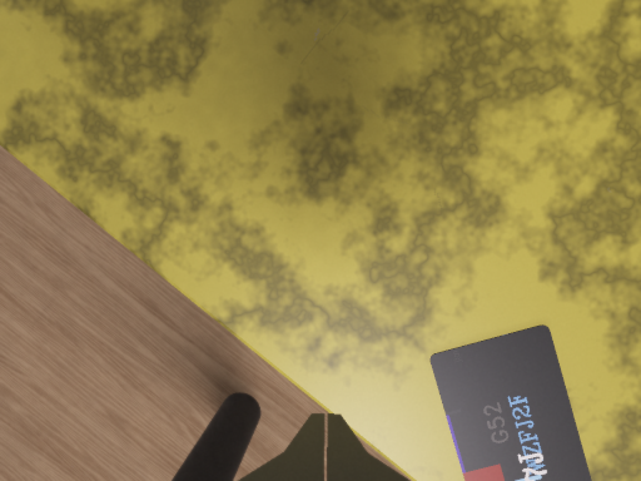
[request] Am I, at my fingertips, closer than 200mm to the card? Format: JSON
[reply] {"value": true}
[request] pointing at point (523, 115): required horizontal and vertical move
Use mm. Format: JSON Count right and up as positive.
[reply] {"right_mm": 85, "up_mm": 103}
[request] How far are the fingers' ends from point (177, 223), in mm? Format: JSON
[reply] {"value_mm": 124}
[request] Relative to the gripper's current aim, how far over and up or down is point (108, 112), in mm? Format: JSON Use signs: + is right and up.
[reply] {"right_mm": -99, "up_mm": 106}
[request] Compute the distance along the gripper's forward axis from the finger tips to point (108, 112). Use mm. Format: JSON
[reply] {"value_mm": 89}
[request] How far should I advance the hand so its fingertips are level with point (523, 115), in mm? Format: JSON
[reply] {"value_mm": 80}
